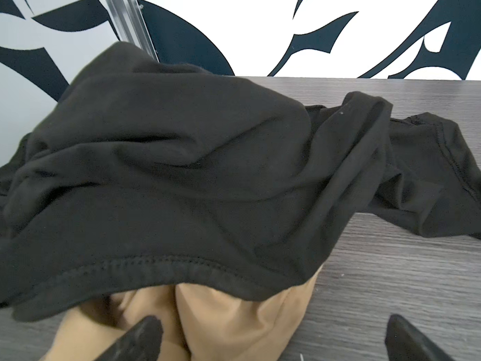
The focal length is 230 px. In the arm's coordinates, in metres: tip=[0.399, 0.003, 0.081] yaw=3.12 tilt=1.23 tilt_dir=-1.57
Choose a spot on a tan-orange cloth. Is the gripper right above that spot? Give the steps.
Tan-orange cloth: at (226, 337)
Spot straight below the gripper: (272, 359)
Gap right in the image ≈ -0.023 m
Gap up in the image ≈ 0.006 m
Image right, in the arm's axes = (cos(yaw), sin(yaw)) = (cos(3.12), sin(3.12)) = (-1.000, 0.022)
Image up, in the arm's axes = (-sin(yaw), cos(yaw)) = (-0.022, -1.000)
Move = gap right × image right + gap up × image up = -0.023 × (-1.000, 0.022) + 0.006 × (-0.022, -1.000) = (0.023, -0.007) m
Goal = tip + move = (0.399, 0.003) + (0.023, -0.007) = (0.422, -0.004) m
Length of the move = √(0.023² + (-0.007)²) = 0.024 m
Lined up (within 0.02 m)? 0.024 ≥ 0.02, so no
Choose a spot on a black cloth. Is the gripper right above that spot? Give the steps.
Black cloth: at (180, 176)
Spot straight below the gripper: (272, 359)
Gap right in the image ≈ -0.046 m
Gap up in the image ≈ 0.068 m
Image right, in the arm's axes = (cos(yaw), sin(yaw)) = (cos(3.12), sin(3.12)) = (-1.000, 0.022)
Image up, in the arm's axes = (-sin(yaw), cos(yaw)) = (-0.022, -1.000)
Move = gap right × image right + gap up × image up = -0.046 × (-1.000, 0.022) + 0.068 × (-0.022, -1.000) = (0.045, -0.069) m
Goal = tip + move = (0.399, 0.003) + (0.045, -0.069) = (0.444, -0.066) m
Length of the move = √(0.045² + (-0.069)²) = 0.082 m
Lined up (within 0.02 m)? 0.082 ≥ 0.02, so no
